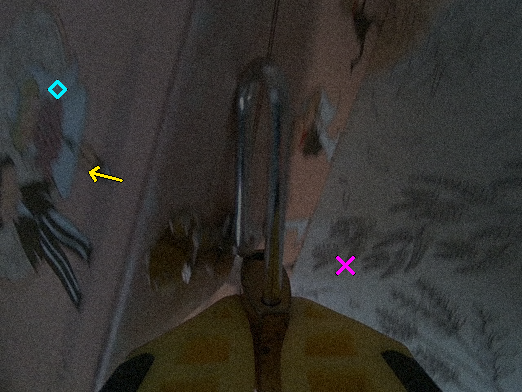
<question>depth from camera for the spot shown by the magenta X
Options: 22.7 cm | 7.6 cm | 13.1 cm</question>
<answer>13.1 cm</answer>
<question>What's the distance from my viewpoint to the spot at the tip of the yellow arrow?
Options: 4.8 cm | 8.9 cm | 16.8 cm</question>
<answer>8.9 cm</answer>
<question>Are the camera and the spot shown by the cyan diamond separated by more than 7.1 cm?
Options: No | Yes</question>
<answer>Yes</answer>
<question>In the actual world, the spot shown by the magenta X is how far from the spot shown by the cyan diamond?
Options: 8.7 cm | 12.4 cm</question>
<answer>12.4 cm</answer>
